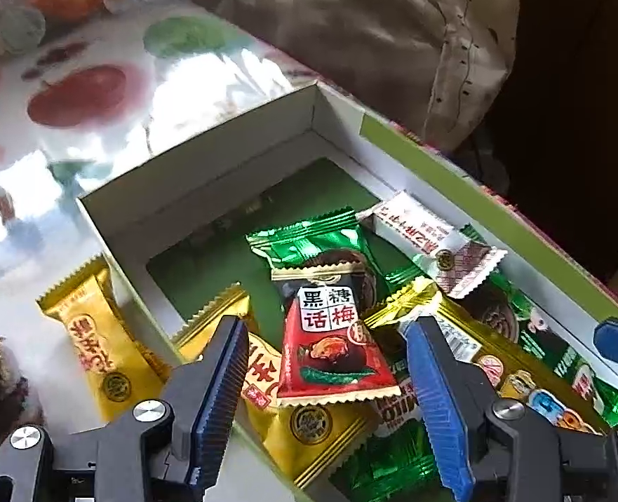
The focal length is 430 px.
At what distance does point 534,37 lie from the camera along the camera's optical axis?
64.6cm

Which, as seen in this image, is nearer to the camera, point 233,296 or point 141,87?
point 233,296

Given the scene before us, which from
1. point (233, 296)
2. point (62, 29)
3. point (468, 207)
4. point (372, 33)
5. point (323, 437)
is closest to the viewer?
point (323, 437)

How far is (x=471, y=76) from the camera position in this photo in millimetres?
514

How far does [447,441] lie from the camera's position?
0.076 m

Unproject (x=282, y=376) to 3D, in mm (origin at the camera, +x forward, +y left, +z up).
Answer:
(137, 9, -41)

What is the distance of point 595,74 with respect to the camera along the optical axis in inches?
25.48

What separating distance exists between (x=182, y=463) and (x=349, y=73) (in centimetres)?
53.7

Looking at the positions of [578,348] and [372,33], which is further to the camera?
[372,33]

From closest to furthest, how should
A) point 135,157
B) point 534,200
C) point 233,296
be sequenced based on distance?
1. point 233,296
2. point 135,157
3. point 534,200

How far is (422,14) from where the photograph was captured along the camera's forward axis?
501 mm

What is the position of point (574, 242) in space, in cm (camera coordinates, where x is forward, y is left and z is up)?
(86.7, -61.3, 0.9)

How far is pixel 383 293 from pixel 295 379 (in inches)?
2.52

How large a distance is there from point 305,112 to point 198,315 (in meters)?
0.134

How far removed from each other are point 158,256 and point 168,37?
23.7 cm

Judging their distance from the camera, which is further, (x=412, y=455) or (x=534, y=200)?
(x=534, y=200)

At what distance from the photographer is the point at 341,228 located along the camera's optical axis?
0.205 m

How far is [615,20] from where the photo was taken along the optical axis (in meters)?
0.552

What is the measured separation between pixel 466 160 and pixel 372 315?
56.9 centimetres

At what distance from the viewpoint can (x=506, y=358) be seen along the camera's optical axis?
0.139m

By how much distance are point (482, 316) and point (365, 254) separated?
0.197ft

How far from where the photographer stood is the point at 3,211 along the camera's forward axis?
20.6cm

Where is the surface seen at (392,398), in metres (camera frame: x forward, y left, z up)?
(0.153, -0.031, -0.055)
